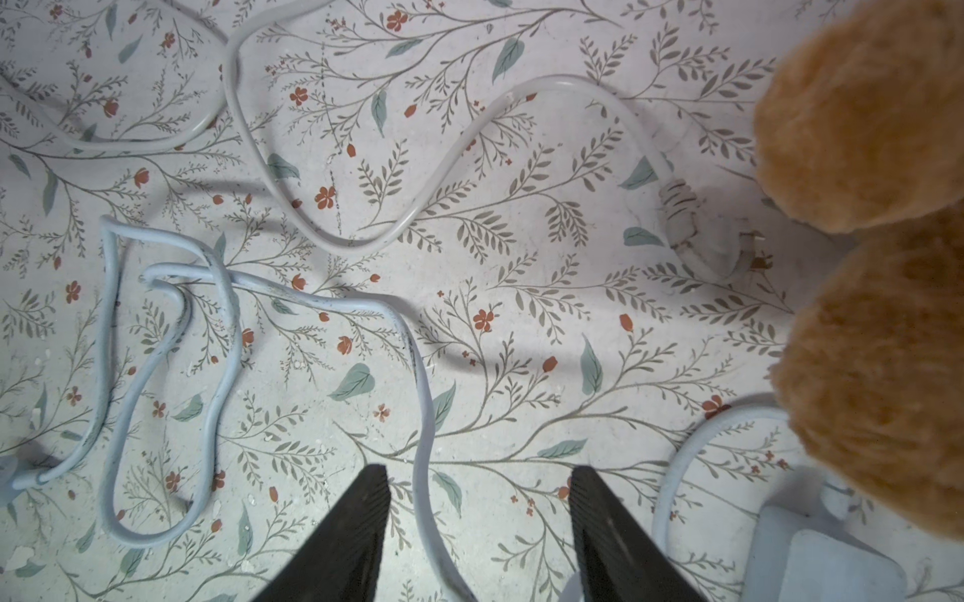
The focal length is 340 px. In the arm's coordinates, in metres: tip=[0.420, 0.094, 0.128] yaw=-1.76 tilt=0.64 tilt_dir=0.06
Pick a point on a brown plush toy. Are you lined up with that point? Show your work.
Brown plush toy: pixel (858, 126)
Going straight down, the gripper lands at: (512, 414)
Offset right in the image ~ 0.101 m
Offset up in the image ~ 0.091 m
Image right, in the arm's axes = (cos(yaw), sin(yaw)) = (cos(-1.76), sin(-1.76)) = (-0.188, -0.982)
Image up, in the arm's axes = (-sin(yaw), cos(yaw)) = (0.982, -0.188)
Move = offset right * image right + offset up * image up = 0.101 * (-0.188, -0.982) + 0.091 * (0.982, -0.188) = (0.070, -0.116) m
Target = tip + move = (0.420, 0.094) + (0.070, -0.116) = (0.490, -0.022) m
Distance to move = sqrt(0.070**2 + (-0.116)**2) = 0.135 m
Lined up (within 0.02 m)? 0.135 >= 0.02, so no
